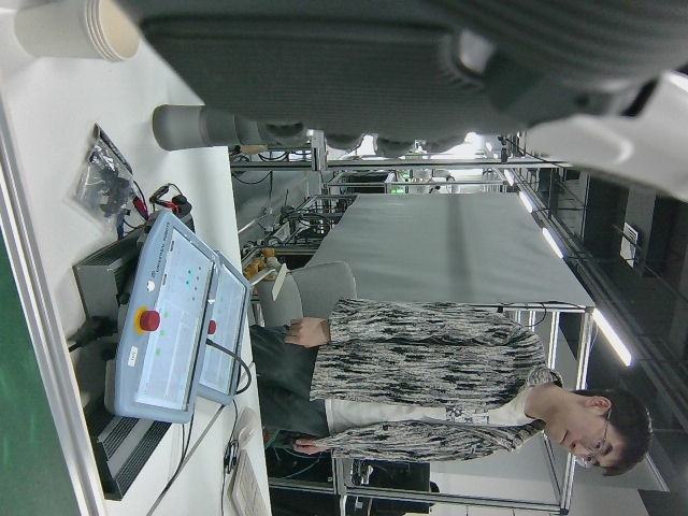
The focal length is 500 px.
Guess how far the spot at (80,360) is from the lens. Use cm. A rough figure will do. 68 centimeters
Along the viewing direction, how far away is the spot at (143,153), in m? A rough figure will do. 0.85 meters
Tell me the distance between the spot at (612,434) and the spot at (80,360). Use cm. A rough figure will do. 130 centimeters
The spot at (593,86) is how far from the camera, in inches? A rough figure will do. 3 inches
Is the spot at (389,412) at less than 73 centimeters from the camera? no
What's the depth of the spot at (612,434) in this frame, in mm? 1322 millimeters
